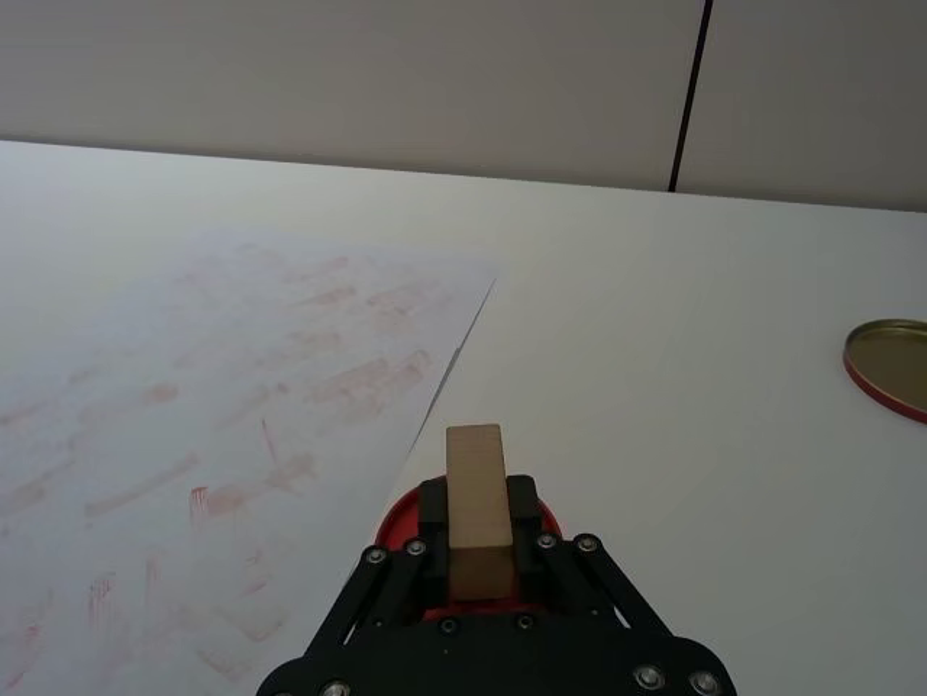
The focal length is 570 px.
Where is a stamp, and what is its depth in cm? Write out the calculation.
Location: (475, 492)
Opposite edges: (477, 425), (483, 599)
Apparent size = √((483 - 477)² + (599 - 425)²) = 174 px
Physical size ≈ 5.1 cm
Distance = focal length · physical size / apparent size = 570 · 5.1 / 174 = 16.7 cm
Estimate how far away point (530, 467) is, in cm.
22.8
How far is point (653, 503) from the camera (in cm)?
21.3
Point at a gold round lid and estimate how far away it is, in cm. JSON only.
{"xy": [891, 366], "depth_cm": 25.2}
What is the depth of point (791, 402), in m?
0.244
